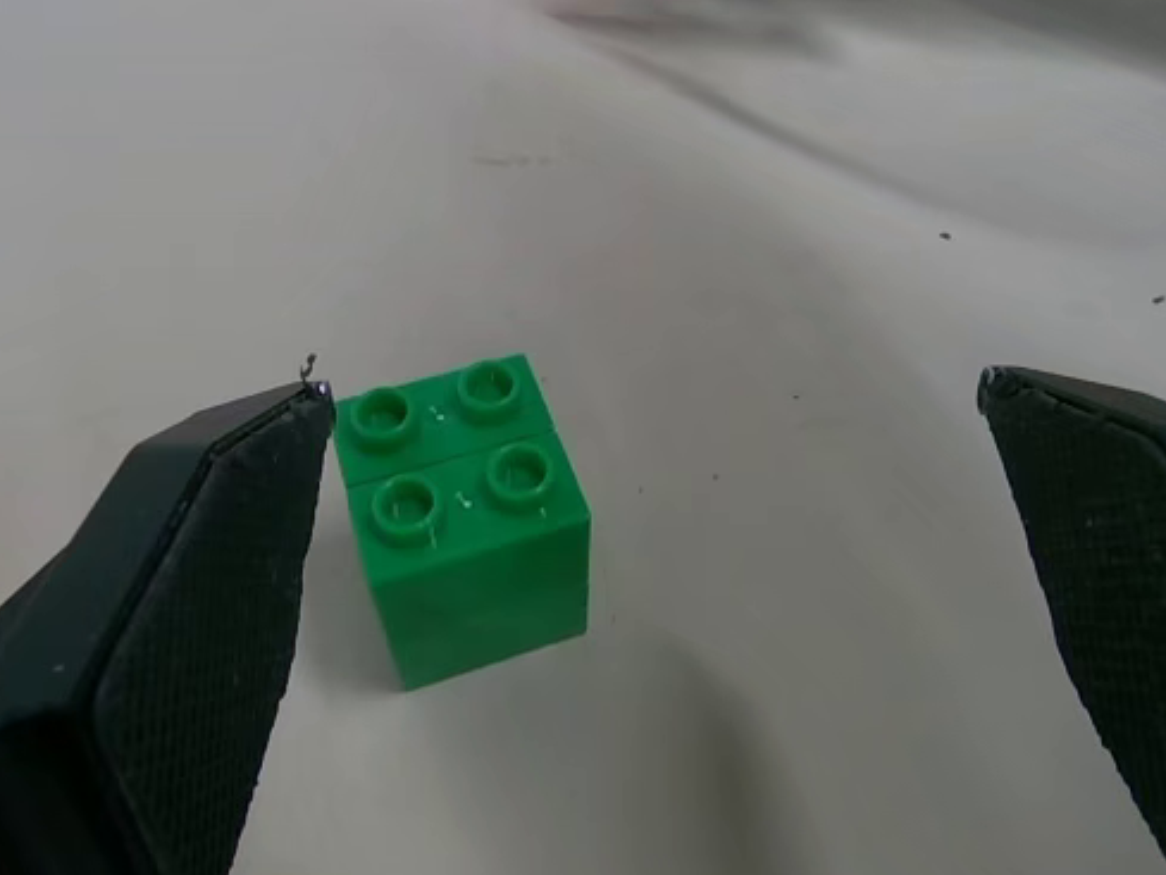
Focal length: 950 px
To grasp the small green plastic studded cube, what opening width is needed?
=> 3.1 centimetres
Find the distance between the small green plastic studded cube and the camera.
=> 13.1 centimetres
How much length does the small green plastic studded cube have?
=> 4.7 centimetres
